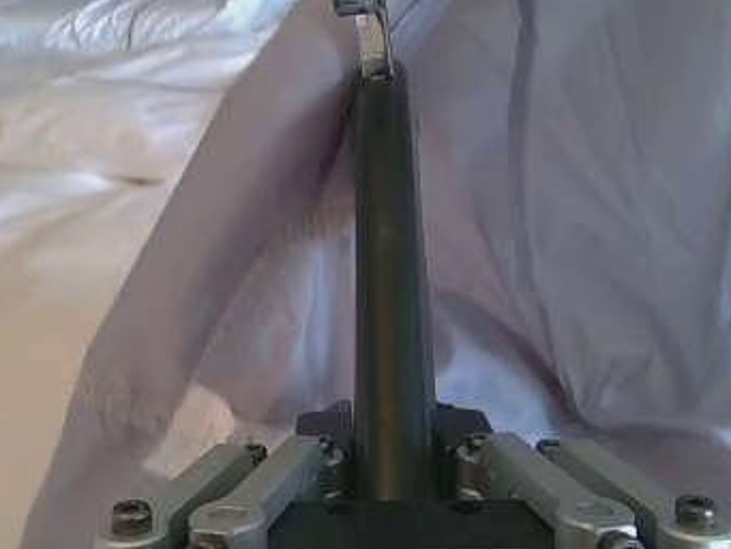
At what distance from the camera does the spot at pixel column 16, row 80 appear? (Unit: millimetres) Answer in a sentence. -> Relative to the camera, the spot at pixel column 16, row 80 sits at a depth of 1131 mm.
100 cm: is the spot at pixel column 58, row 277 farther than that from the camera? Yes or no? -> no
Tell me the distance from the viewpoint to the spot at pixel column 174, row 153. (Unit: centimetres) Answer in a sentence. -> From the lens, the spot at pixel column 174, row 153 is about 88.3 cm away.
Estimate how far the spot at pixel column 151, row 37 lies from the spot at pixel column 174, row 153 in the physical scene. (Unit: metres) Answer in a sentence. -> From the spot at pixel column 174, row 153 to the spot at pixel column 151, row 37 it is 0.752 m.
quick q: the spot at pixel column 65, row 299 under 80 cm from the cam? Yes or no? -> yes
